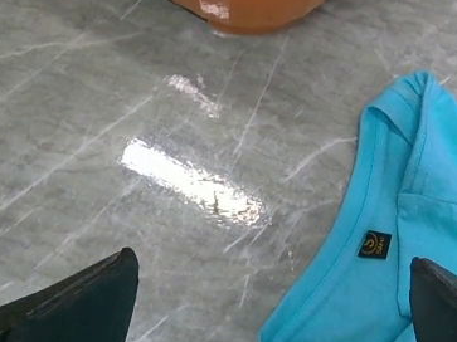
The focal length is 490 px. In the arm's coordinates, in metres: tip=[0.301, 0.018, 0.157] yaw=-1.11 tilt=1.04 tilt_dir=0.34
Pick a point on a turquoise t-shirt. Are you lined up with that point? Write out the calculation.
Turquoise t-shirt: at (446, 191)
Where the gripper would land if it went straight down: (236, 272)
Offset right in the image ≈ 0.124 m
Offset up in the image ≈ 0.050 m
Image right, in the arm's axes = (cos(yaw), sin(yaw)) = (cos(-1.11), sin(-1.11)) = (0.445, -0.896)
Image up, in the arm's axes = (-sin(yaw), cos(yaw)) = (0.896, 0.445)
Move = offset right · image right + offset up · image up = 0.124 · (0.445, -0.896) + 0.050 · (0.896, 0.445) = (0.100, -0.089) m
New position = tip + move = (0.301, 0.018) + (0.100, -0.089) = (0.401, -0.071) m
Distance to move = √(0.100² + (-0.089)²) = 0.134 m
Lined up (within 0.02 m)? 0.134 ≥ 0.02, so no
